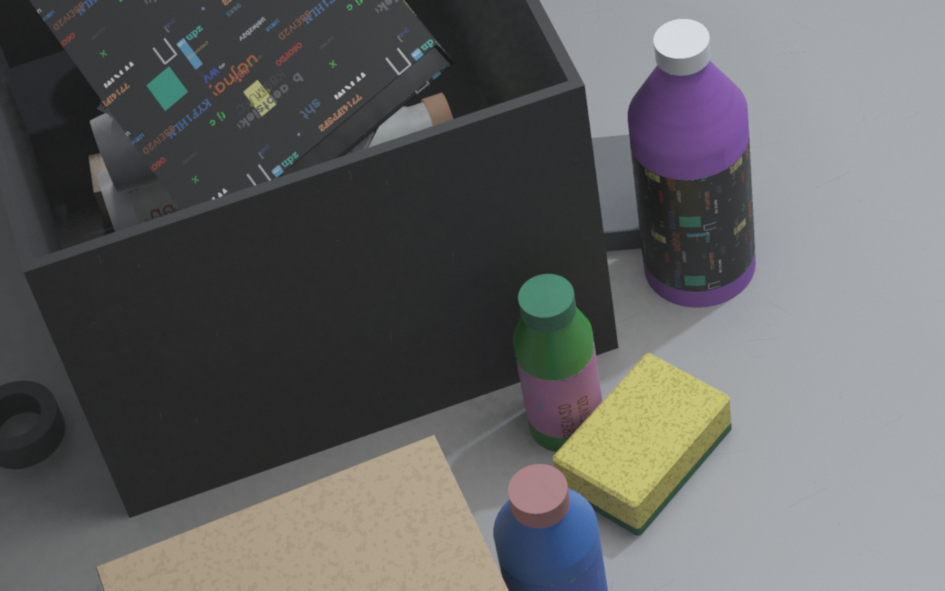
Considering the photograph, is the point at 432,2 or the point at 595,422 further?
the point at 432,2

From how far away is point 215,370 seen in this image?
49.45 inches

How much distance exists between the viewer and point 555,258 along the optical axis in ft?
4.200

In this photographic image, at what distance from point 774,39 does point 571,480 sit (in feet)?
1.235

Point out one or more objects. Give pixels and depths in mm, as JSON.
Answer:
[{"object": "sponge", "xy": [644, 442], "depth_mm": 1274}]

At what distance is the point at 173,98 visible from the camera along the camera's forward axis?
1264mm

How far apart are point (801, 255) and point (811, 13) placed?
0.679ft

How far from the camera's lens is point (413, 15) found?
1234 mm

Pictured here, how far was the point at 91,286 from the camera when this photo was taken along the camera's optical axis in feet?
3.866

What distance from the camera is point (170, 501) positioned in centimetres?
132.5

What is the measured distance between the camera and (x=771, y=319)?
1.356m

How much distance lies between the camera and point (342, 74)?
1.237m

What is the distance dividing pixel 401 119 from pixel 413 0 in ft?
0.548

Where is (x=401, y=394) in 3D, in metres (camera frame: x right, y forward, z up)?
(-0.040, 1.323, -0.056)

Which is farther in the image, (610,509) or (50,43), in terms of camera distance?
(50,43)

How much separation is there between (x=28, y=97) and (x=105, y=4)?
0.279 m

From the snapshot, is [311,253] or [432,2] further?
[432,2]

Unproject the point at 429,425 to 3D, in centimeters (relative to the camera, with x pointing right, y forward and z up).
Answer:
(-2.5, 133.9, -7.5)
